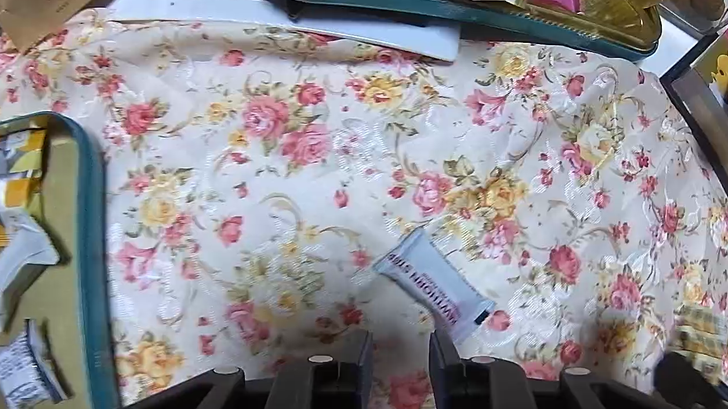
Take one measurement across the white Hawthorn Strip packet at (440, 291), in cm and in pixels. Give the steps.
Real size ≈ 6.2 cm
Edge pixels: (396, 246), (476, 329)
Size in pixels = √((476 - 396)² + (329 - 246)²) = 115 px
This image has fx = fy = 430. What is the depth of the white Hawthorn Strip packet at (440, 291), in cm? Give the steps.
Depth = focal length × real size / size in pixels = 430 × 6.2 / 115 = 23.2 cm
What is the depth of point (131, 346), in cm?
19.8
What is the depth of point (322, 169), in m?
0.229
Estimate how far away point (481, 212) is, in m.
0.243
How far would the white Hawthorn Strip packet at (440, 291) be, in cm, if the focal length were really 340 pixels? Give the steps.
Depth = focal length × real size / size in pixels = 340 × 6.2 / 115 = 18.3 cm
